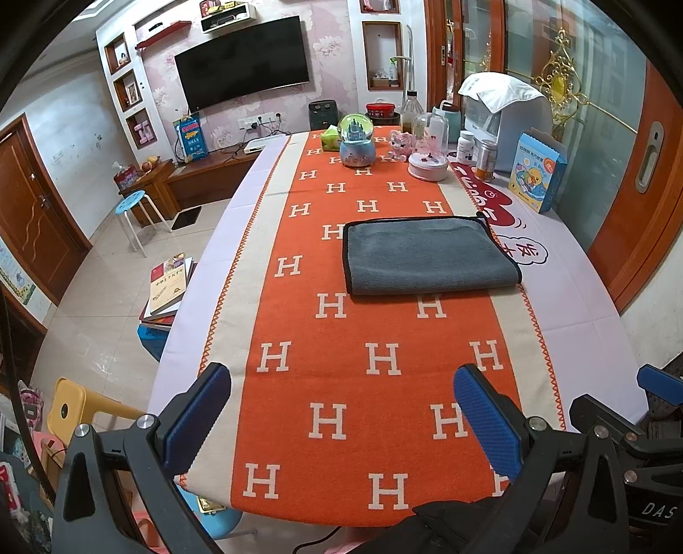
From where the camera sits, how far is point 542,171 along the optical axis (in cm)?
47.5

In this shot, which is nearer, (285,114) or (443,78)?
(443,78)

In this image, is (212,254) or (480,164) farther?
(480,164)

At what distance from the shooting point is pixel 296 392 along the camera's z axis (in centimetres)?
32.2

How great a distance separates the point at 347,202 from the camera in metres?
0.597

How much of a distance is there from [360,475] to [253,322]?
10.78 inches

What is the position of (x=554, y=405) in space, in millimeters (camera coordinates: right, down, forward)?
(305, 178, 254)

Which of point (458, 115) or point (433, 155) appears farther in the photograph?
point (458, 115)

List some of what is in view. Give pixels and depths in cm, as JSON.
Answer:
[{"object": "snow globe", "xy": [357, 141], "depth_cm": 66.6}, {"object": "pink music box", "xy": [428, 163], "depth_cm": 61.6}, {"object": "grey towel", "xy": [428, 256], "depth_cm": 44.6}, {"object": "orange H-pattern table runner", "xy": [341, 365], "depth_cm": 34.3}, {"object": "blue carton", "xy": [536, 171], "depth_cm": 49.4}, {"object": "white appliance", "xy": [510, 113], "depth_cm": 51.3}]

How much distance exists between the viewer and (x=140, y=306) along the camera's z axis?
4.822 ft

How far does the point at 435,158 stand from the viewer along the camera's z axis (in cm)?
62.5

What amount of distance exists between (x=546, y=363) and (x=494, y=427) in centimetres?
35.3

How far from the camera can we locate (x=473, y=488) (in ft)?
0.689

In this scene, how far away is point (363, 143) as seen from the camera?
66.8 centimetres

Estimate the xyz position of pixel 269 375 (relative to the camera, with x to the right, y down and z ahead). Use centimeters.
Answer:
(-9.9, 13.5, 34.1)

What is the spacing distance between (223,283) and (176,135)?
2.490 m

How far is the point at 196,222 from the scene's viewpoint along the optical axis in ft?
6.685

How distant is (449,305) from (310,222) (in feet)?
1.078
